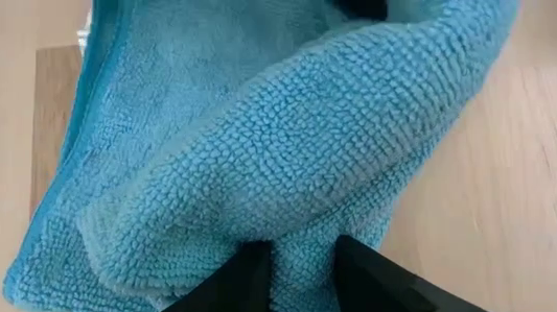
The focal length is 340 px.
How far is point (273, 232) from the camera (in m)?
0.092
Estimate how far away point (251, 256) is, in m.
0.088
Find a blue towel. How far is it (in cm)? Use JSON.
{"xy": [292, 235], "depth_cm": 9.4}
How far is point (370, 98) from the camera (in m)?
0.083
